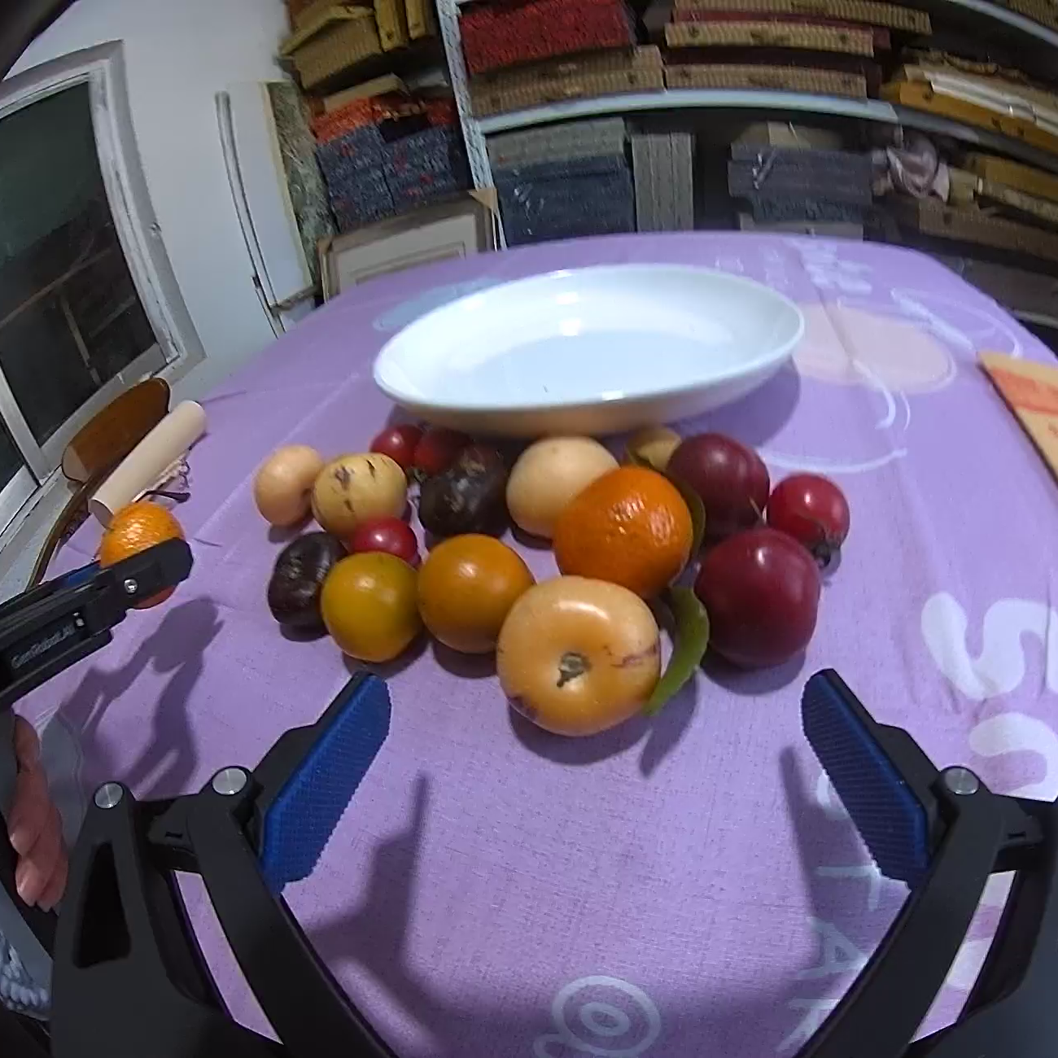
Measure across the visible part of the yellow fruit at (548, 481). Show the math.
Real size ≈ 4.4 cm
Endpoints: (513, 520), (589, 438)
Size in the image = sqrt((589 - 513)^2 + (520 - 438)^2) = 112 px
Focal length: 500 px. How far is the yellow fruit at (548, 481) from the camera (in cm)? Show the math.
Distance from the camera = focal length * real size / size in the image = 500 * 4.4 / 112 = 19.6 cm
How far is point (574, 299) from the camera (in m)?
0.37
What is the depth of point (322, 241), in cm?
131.2
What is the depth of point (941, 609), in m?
0.15
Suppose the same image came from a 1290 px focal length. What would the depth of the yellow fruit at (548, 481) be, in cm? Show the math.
Distance from the camera = focal length * real size / size in the image = 1290 * 4.4 / 112 = 50.7 cm
